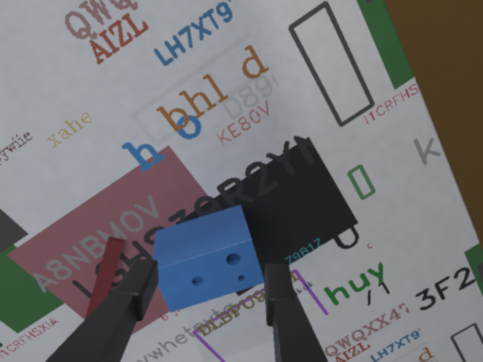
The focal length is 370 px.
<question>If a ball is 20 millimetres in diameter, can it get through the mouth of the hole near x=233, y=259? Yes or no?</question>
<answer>No</answer>
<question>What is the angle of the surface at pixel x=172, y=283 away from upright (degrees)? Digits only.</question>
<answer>90</answer>
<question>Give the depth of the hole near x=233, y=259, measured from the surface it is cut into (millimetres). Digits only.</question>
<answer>13</answer>
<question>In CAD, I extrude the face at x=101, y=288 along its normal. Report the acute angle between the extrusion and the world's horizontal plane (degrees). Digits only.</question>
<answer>90</answer>
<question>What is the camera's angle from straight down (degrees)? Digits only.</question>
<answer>25</answer>
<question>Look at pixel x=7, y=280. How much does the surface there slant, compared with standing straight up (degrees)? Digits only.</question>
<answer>90</answer>
